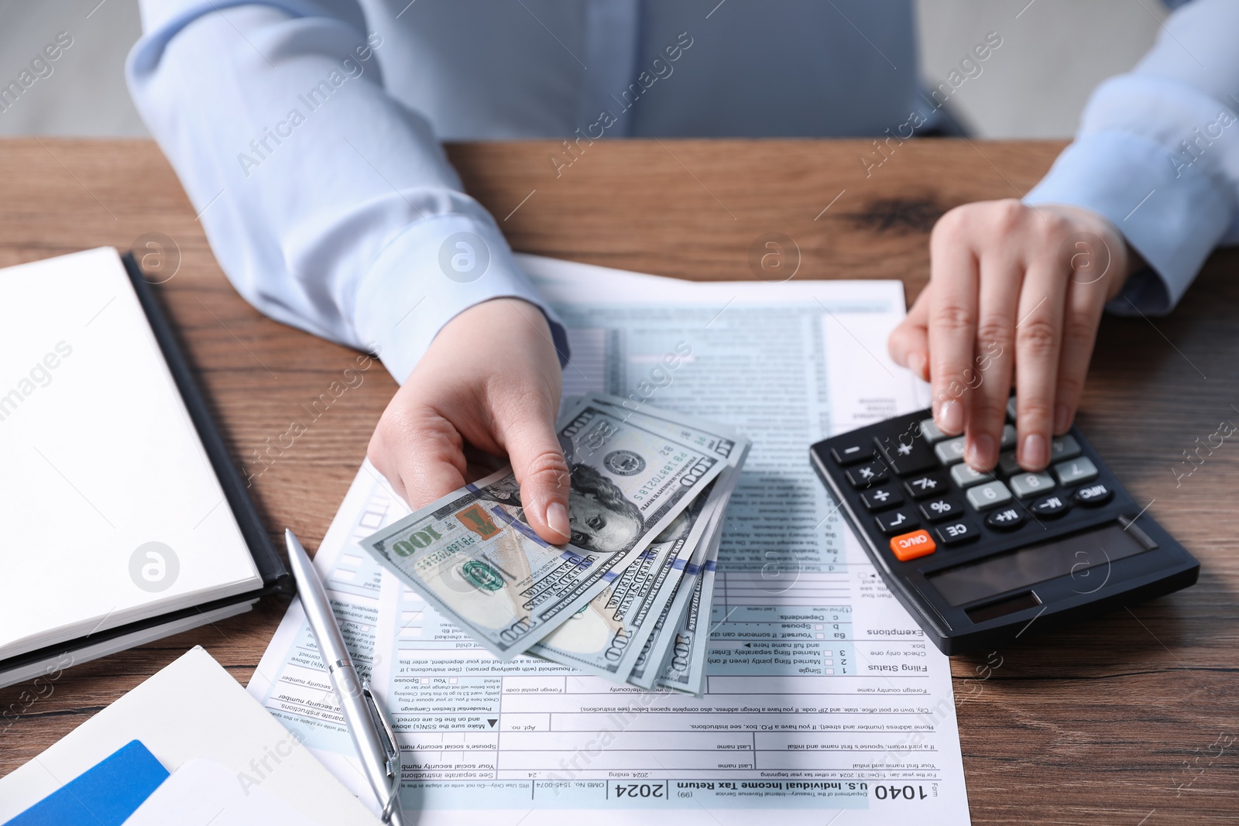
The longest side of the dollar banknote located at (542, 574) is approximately 14cm.
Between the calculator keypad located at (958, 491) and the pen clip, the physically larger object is the calculator keypad.
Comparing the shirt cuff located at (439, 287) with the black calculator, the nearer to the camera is the black calculator.
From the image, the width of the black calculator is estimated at 11cm.
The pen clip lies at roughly 40cm from the camera.
